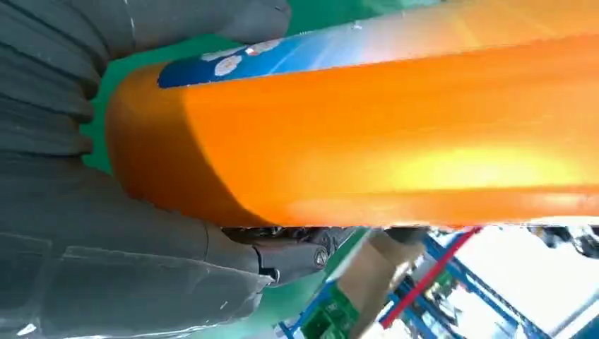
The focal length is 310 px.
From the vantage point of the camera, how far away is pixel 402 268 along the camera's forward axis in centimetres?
81.3

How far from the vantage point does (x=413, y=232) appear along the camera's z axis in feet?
2.35

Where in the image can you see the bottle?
[382,134]
